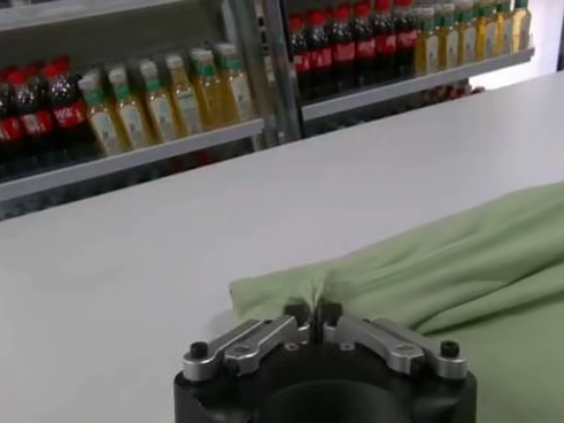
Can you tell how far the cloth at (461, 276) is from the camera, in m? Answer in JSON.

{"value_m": 0.25}

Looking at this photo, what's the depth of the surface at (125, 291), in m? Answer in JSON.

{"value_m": 0.31}

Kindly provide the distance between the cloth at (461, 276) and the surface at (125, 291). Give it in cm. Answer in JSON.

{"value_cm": 25}

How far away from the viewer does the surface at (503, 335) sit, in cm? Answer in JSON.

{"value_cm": 21}

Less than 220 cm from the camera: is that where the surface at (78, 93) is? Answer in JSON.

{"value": true}

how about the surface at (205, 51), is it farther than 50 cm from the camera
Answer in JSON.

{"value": true}

